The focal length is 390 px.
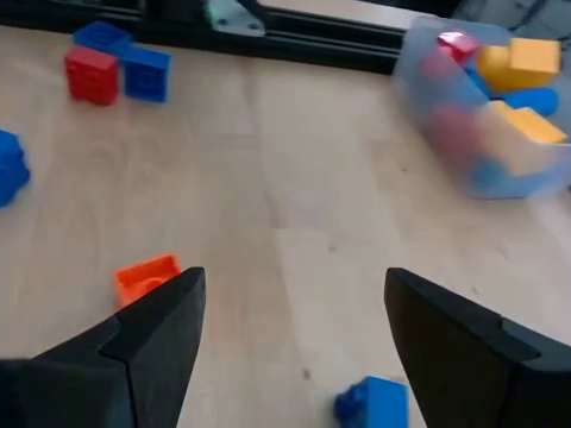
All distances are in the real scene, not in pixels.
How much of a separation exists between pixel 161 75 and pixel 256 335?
8.00 inches

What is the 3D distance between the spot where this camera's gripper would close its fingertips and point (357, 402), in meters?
0.093

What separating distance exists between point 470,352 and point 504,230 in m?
0.282

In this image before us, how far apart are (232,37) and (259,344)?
11.31 inches

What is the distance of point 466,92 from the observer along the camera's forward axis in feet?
1.048

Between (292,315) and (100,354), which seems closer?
(100,354)

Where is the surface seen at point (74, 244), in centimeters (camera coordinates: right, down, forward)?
(-11.8, 1.7, 20.6)

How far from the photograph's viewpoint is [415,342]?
90 mm

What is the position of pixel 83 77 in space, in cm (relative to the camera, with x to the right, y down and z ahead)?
(-14.4, -9.7, 26.4)

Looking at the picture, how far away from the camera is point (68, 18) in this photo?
31.5 cm

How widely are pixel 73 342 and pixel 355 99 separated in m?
0.361

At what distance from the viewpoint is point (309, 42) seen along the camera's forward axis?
1.286 feet

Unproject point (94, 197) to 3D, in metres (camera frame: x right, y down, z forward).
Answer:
(-0.117, -0.010, 0.229)

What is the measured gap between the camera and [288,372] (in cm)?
19.6

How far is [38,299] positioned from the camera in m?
0.183

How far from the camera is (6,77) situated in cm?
27.2

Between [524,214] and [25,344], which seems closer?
[25,344]

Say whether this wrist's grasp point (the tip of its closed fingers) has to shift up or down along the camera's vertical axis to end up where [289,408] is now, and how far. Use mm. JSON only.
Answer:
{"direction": "down", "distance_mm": 75}

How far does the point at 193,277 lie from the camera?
0.314ft

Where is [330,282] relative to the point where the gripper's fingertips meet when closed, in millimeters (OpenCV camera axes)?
(24, 23, 129)

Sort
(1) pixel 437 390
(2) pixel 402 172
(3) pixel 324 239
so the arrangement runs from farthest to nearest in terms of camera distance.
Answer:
(2) pixel 402 172
(3) pixel 324 239
(1) pixel 437 390

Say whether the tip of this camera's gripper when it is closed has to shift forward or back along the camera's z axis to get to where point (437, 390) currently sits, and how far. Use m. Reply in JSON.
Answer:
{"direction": "back", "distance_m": 0.027}

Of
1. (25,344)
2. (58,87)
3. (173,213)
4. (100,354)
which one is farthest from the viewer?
(58,87)

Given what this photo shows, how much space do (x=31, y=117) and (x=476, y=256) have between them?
0.331m

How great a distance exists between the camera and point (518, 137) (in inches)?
11.29

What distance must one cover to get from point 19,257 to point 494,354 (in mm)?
216
